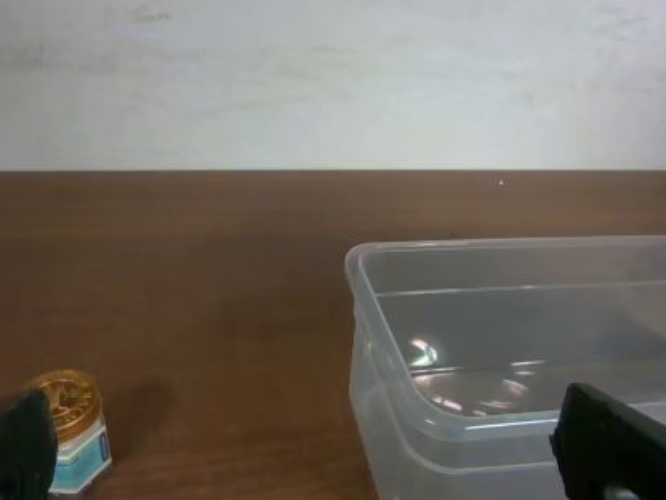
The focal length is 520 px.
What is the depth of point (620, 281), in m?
0.335
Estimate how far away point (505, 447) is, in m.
0.197
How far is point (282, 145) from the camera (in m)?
0.621
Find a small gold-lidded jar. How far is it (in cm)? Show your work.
Location: (69, 388)
Opposite edges: (59, 371), (85, 487)
Apparent span = √((85 − 59)² + (487 − 371)²) = 119 px
Actual span ≈ 6.0 cm
Distance from the camera = focal length × actual span ÷ apparent span = 520 × 6.0 ÷ 119 = 26.2 cm
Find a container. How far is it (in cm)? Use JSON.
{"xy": [498, 319], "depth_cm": 33.2}
